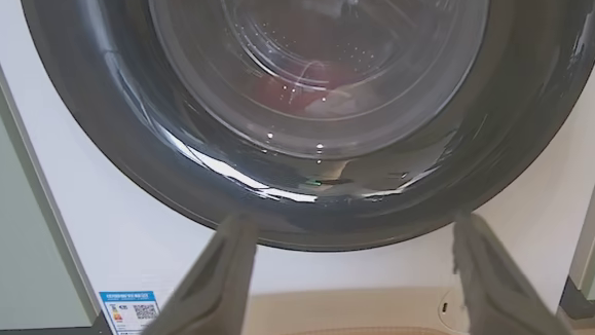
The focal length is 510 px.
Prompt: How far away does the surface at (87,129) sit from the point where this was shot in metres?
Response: 0.498 m

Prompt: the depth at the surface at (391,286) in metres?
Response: 0.627 m

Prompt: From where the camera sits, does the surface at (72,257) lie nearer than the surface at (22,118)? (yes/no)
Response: No

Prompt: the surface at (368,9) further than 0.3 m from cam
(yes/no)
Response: Yes

